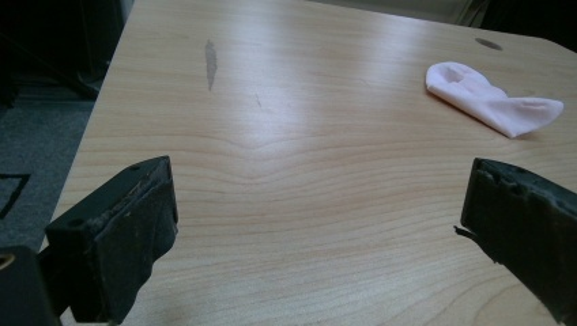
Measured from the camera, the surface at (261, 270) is 124 mm away.
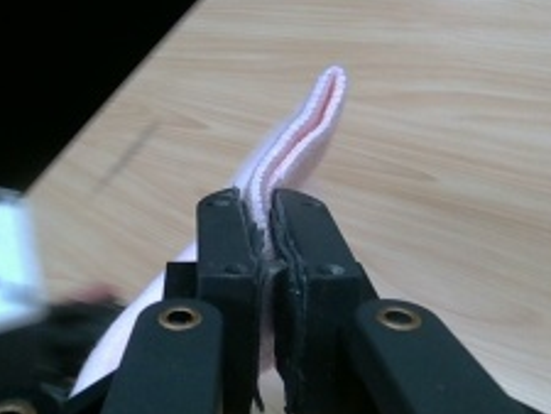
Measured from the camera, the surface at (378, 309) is 75 mm away.
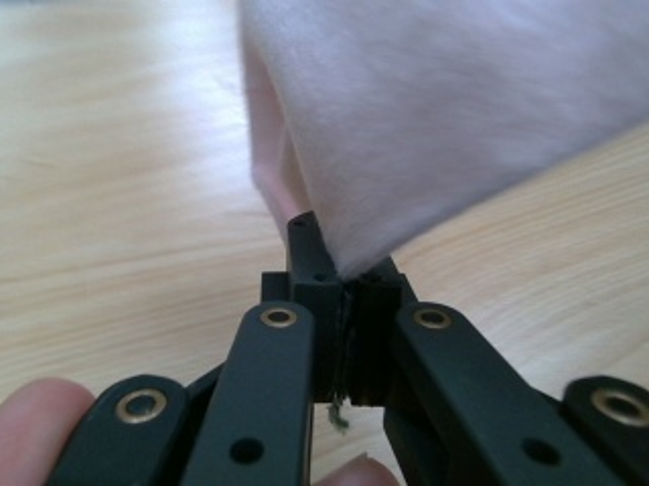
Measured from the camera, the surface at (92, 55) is 255 mm away.
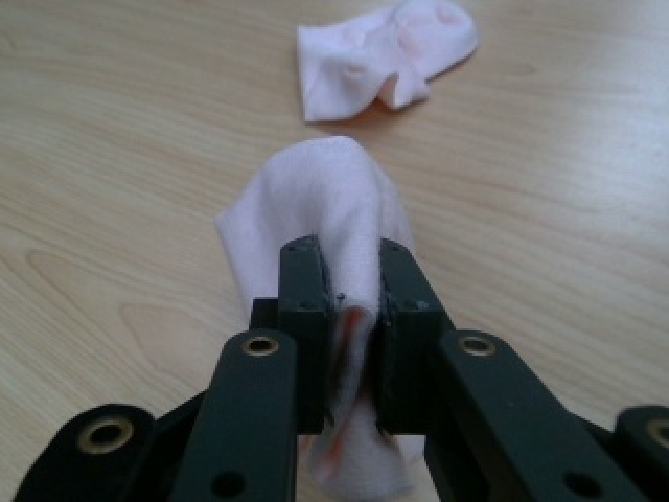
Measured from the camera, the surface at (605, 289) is 170 mm away.
